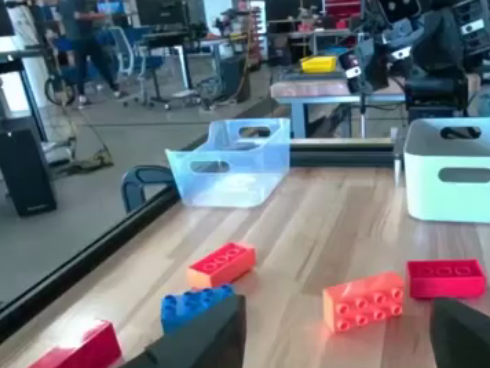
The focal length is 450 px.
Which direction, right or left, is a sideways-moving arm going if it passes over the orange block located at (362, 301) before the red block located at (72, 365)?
left

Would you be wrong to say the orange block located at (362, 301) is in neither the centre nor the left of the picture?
no

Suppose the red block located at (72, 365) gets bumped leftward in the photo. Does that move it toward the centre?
no

